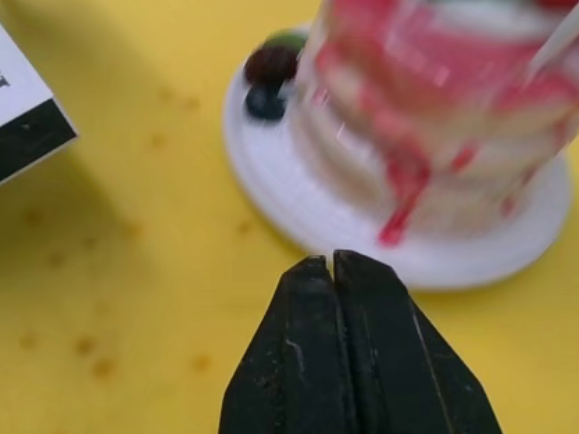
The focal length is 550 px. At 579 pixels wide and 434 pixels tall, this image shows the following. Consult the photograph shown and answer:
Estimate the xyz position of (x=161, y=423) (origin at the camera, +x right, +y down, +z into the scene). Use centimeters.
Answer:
(-3.1, 5.1, 13.3)

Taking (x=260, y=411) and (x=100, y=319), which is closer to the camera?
(x=260, y=411)

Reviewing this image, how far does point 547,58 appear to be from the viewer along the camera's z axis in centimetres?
12.9

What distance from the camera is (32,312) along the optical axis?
14.2cm

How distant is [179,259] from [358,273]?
8.7 cm

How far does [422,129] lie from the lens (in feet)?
0.457

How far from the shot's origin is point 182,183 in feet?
0.579

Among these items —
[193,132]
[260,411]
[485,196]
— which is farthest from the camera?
[193,132]

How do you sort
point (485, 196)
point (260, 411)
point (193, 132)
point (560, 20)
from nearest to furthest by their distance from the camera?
point (260, 411)
point (560, 20)
point (485, 196)
point (193, 132)

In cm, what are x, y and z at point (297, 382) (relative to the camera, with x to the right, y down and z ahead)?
(0.1, 1.9, 6.4)

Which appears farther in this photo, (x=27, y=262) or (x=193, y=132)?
(x=193, y=132)

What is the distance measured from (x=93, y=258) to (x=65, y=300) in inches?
0.56

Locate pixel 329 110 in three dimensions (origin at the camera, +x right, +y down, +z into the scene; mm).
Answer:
(12, -31, 158)

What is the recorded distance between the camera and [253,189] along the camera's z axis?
0.559 ft

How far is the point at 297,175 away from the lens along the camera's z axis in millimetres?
172

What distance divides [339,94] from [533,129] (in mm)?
51

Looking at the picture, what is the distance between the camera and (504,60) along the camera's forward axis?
128 mm

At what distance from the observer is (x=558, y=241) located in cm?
18.9

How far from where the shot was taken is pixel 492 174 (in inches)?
5.93

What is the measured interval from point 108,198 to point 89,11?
95 millimetres

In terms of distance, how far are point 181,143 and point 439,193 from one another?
88mm
